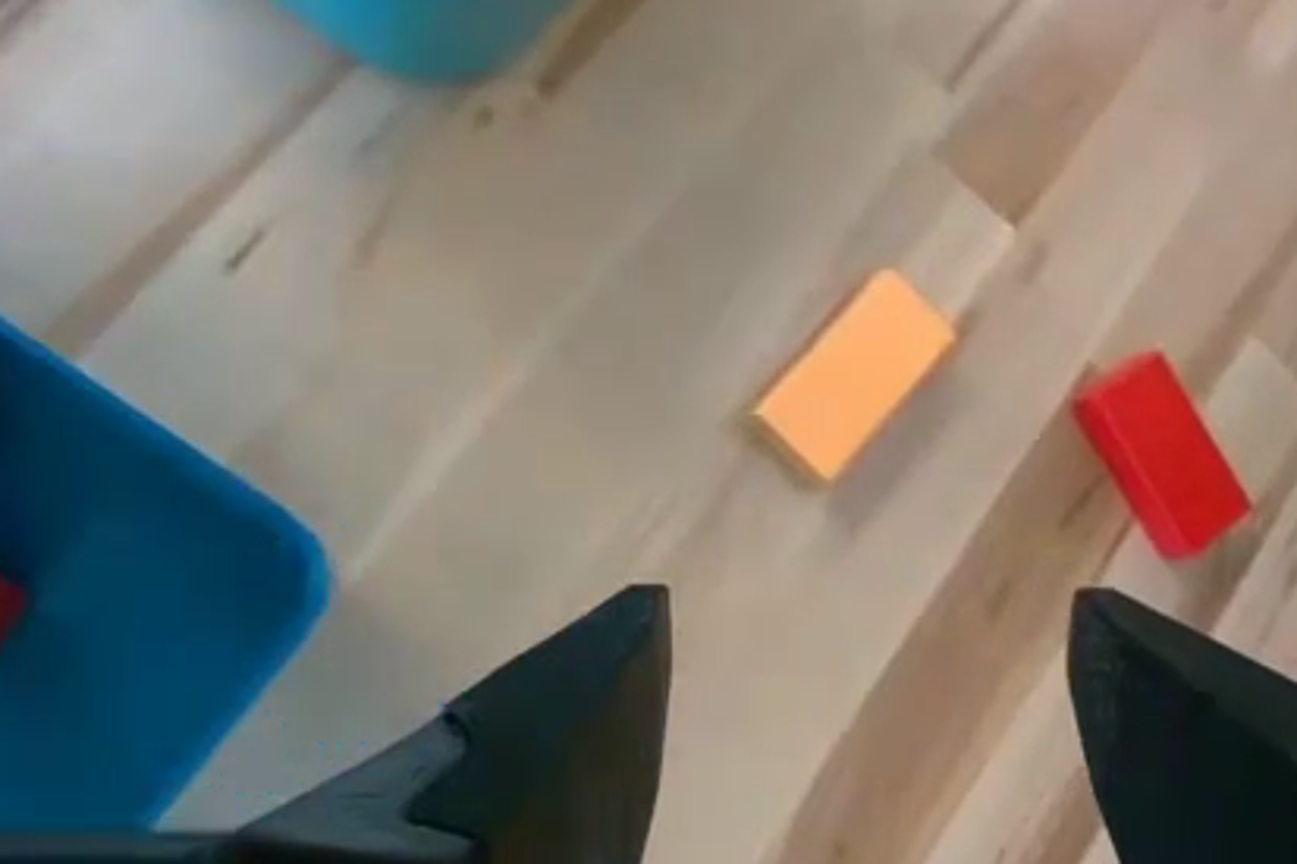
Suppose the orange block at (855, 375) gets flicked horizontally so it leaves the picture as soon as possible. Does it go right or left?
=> right
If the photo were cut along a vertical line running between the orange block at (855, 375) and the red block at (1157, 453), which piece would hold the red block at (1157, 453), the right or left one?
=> right
